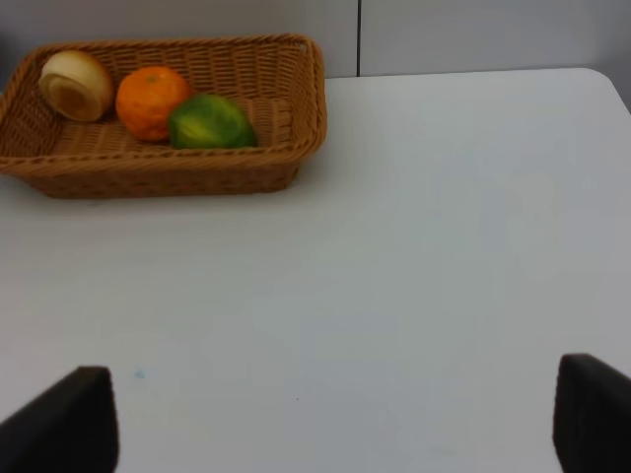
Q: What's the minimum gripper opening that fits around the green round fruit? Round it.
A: 7 cm
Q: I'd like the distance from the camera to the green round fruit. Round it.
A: 51 cm
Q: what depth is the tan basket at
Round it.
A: 49 cm
